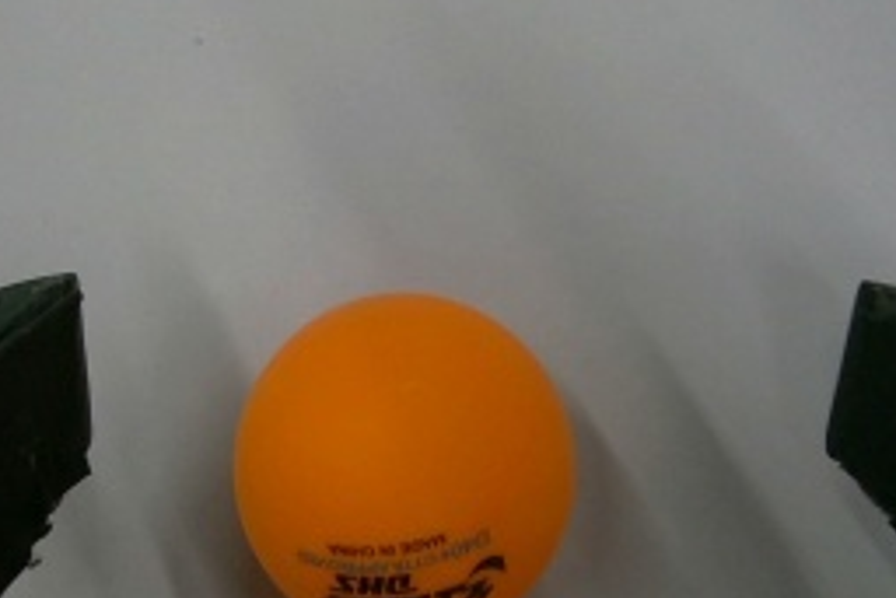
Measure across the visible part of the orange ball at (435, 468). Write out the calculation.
True size ≈ 3.7 cm
Edges: (236, 468), (572, 468)
Size in the image = 572 − 236 = 336 px
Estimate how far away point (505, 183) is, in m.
0.130
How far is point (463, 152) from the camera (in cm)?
13.2
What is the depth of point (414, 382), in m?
0.079
